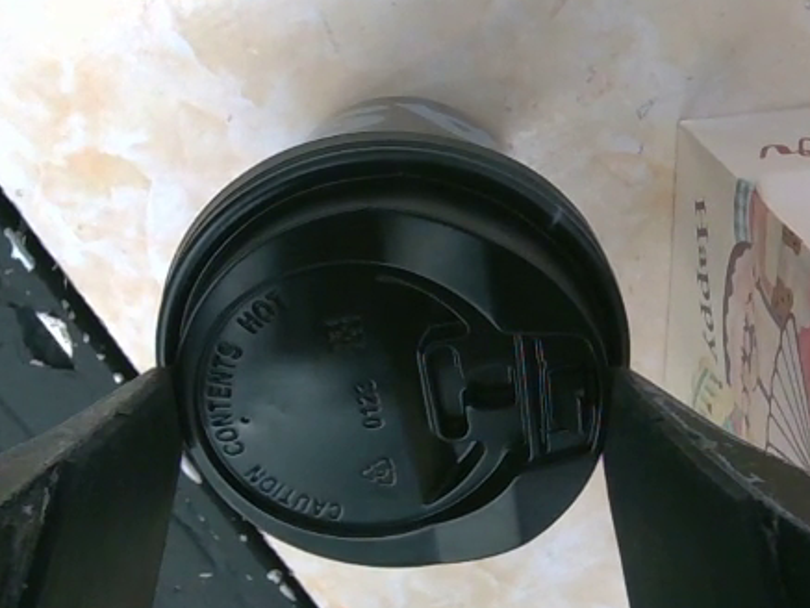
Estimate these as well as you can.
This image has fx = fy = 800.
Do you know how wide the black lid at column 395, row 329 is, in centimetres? 8.1 cm
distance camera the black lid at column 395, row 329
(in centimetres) 13.3 cm
